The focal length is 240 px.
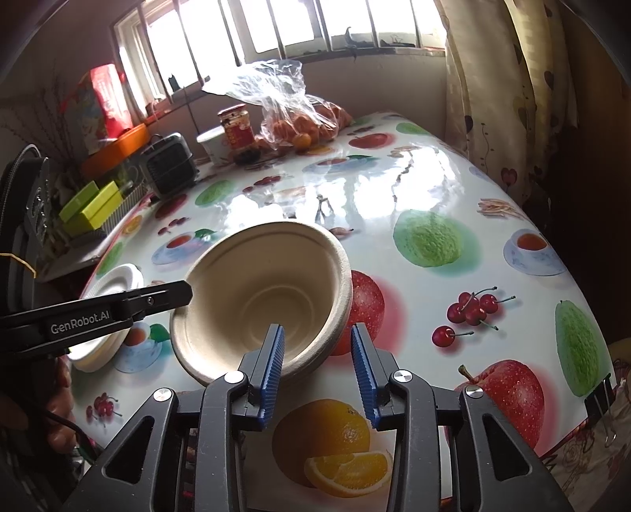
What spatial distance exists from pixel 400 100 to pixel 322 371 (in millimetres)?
766

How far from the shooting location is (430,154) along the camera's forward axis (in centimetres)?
34.3

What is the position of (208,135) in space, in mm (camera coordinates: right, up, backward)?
(-255, 320, -482)

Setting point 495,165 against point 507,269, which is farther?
point 495,165

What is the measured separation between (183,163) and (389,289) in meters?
0.512

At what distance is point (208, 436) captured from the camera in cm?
4.7

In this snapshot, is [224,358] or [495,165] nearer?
[224,358]

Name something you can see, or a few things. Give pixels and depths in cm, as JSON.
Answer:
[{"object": "plates", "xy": [112, 284], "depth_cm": 28.3}]

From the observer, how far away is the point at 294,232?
186 mm

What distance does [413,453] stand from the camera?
0.142ft

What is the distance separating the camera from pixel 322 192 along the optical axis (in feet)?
1.089

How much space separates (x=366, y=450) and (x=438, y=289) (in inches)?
5.49

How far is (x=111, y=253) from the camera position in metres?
0.384

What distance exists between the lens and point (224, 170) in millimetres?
505

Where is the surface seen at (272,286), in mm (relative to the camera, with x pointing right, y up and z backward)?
(-36, -16, -201)

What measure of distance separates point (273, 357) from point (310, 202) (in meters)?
0.261

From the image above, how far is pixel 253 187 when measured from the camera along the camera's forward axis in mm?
392

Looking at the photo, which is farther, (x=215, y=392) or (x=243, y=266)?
(x=243, y=266)
